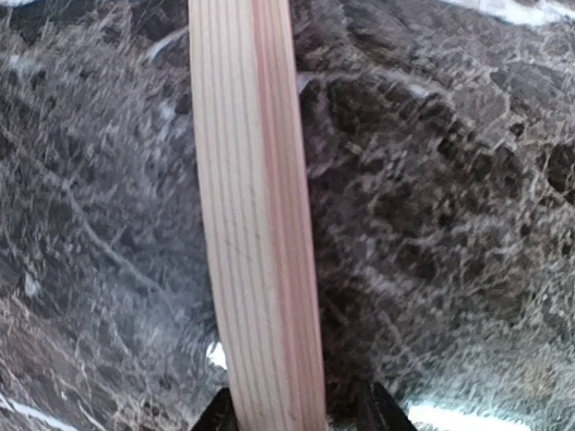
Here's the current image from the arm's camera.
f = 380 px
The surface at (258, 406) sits 8 cm from the camera.
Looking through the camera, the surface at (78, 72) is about 9 cm away.
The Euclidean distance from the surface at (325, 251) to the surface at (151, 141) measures 5 cm.
